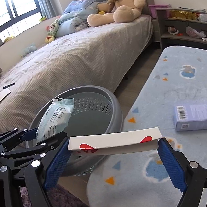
Along the camera's viewing axis, the bin at x=95, y=109 is 40.9 cm out.
By my estimate, the spot at x=146, y=87 is 32.6 cm from the camera.
Looking through the camera, the spot at x=74, y=26 is about 139.4 cm away.
Measured from the camera, the spot at x=100, y=100 is 36.0 cm away.
The spot at x=85, y=167 sits 19.3 cm from the camera.
In this photo, of the spot at x=74, y=69 and the spot at x=32, y=24, the one closer to the camera is the spot at x=74, y=69.
The spot at x=46, y=140 sits 15.7 cm from the camera.
